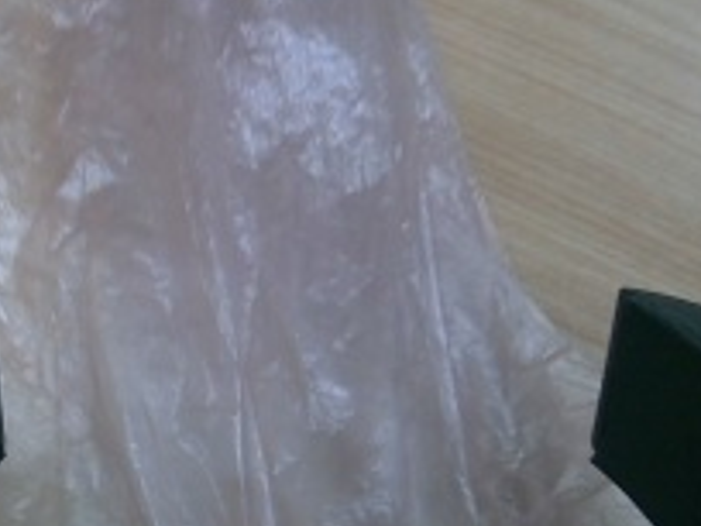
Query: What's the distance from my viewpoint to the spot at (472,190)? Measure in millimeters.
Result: 149 millimeters
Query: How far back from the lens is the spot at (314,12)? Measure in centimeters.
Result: 16.0 centimeters
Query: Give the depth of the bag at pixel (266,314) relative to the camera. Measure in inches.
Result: 5.0 inches
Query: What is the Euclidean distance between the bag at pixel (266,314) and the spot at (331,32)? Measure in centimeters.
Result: 6.6 centimeters
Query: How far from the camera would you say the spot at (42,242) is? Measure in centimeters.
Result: 12.6 centimeters
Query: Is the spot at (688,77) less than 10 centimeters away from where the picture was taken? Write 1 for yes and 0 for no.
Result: 0
